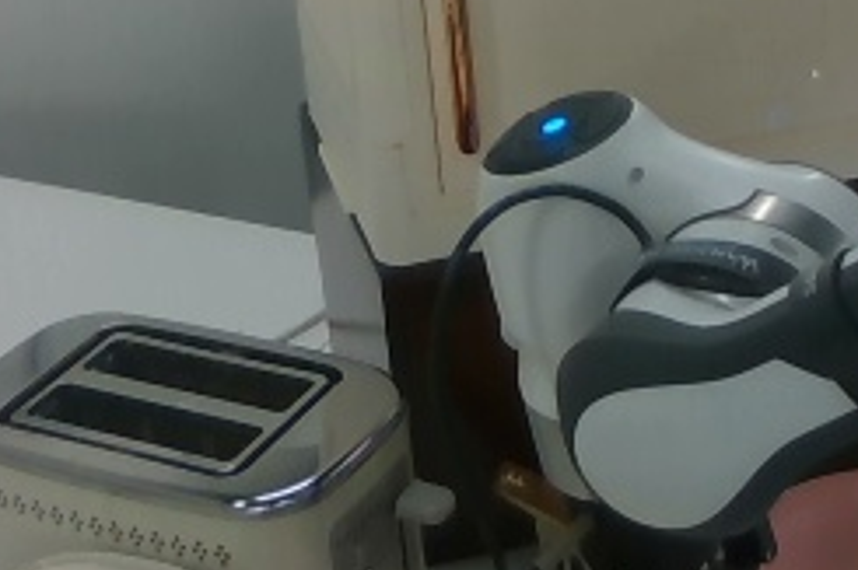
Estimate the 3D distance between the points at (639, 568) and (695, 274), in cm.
20.9
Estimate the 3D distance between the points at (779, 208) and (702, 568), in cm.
23.9
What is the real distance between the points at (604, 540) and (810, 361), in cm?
25.4
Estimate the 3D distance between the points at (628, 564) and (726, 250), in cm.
20.9
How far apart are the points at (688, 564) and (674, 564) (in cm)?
0.8
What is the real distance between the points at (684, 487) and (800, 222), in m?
0.13
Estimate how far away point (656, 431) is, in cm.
80.6
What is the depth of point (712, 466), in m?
0.81
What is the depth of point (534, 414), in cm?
96.7
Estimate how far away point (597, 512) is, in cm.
100.4
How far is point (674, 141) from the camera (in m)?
0.89
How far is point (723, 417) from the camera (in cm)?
79.4
